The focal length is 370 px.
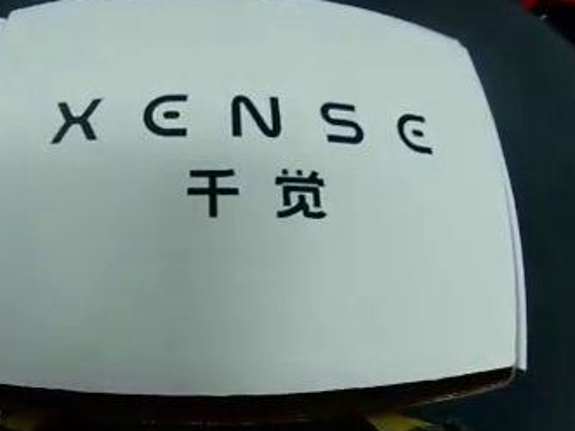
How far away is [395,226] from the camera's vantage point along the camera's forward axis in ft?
0.372

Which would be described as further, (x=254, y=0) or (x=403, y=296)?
(x=254, y=0)

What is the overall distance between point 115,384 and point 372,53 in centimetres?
14.3

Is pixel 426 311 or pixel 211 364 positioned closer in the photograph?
pixel 211 364

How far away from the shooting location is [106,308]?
85mm

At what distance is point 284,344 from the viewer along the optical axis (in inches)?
3.68

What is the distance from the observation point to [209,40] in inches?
4.61

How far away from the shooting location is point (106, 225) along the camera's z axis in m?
0.091

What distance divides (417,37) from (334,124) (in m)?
0.071

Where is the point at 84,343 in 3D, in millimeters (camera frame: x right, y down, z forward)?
(-53, 33, 81)

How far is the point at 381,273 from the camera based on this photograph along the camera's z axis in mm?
108

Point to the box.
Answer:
[226,198]

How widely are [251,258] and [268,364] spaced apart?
1.14 inches

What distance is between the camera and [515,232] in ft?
0.421

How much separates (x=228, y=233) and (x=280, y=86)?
0.176ft

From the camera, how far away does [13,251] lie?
0.272 ft

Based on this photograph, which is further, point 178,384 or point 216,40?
point 216,40

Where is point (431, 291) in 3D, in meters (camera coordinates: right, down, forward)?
(0.048, 0.022, 0.111)
